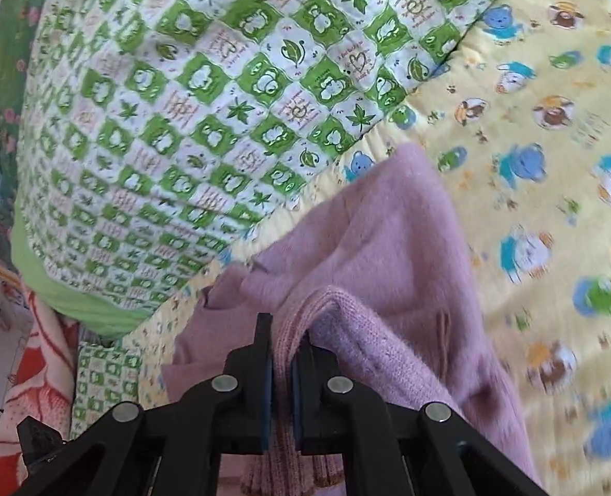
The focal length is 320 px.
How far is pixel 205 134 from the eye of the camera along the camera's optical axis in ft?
0.964

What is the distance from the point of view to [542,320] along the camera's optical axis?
0.450 ft

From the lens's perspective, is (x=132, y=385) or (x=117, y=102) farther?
(x=132, y=385)

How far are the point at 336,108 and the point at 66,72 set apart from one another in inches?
12.26

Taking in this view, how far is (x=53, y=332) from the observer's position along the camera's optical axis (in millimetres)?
597

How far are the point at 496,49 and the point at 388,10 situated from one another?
92 mm

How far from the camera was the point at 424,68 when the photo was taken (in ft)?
0.764

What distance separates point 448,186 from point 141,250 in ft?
1.403

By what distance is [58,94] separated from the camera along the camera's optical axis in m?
0.260

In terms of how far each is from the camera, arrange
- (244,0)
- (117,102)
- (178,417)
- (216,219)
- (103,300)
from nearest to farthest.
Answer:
1. (178,417)
2. (244,0)
3. (117,102)
4. (216,219)
5. (103,300)

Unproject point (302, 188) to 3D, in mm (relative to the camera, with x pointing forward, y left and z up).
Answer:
(350, 2, 66)

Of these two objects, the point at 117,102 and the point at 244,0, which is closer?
the point at 244,0

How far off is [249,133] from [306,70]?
0.086 metres

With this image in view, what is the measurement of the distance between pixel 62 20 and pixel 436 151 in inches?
18.42

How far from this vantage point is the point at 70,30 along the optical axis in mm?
244

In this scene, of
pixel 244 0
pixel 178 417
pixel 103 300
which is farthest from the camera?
pixel 103 300

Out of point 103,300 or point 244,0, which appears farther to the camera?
point 103,300

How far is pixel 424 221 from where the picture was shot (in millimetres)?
193

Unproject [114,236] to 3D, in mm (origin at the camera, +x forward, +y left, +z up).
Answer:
(413, 279, 16)

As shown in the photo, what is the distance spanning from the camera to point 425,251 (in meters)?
0.188

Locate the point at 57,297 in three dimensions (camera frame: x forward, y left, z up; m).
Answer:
(0.564, 0.560, -0.119)

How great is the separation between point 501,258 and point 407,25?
7.66 inches

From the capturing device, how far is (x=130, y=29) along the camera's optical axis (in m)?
0.212
